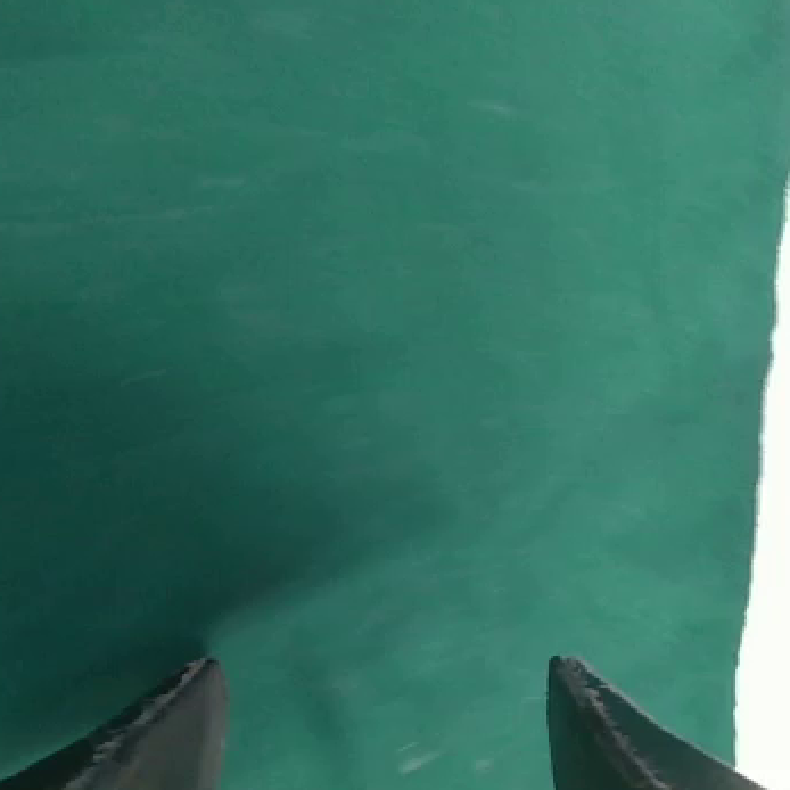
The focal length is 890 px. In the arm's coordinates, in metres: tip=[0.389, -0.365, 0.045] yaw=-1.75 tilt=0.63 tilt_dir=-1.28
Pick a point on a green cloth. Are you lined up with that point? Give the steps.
Green cloth: at (292, 322)
Going straight down, the gripper lands at: (325, 600)
Gap right in the picture: about -0.003 m
Gap up in the picture: about 0.054 m
Picture right, in the arm's axes = (cos(yaw), sin(yaw)) = (cos(-1.75), sin(-1.75)) = (-0.178, -0.984)
Picture up, in the arm's axes = (-sin(yaw), cos(yaw)) = (0.984, -0.178)
Move = gap right * picture right + gap up * picture up = -0.003 * (-0.178, -0.984) + 0.054 * (0.984, -0.178) = (0.054, -0.007) m
Goal = tip + move = (0.389, -0.365) + (0.054, -0.007) = (0.443, -0.372) m
Length of the move = sqrt(0.054^2 + (-0.007)^2) = 0.054 m
Lined up (within 0.02 m)? 0.054 >= 0.02, so no
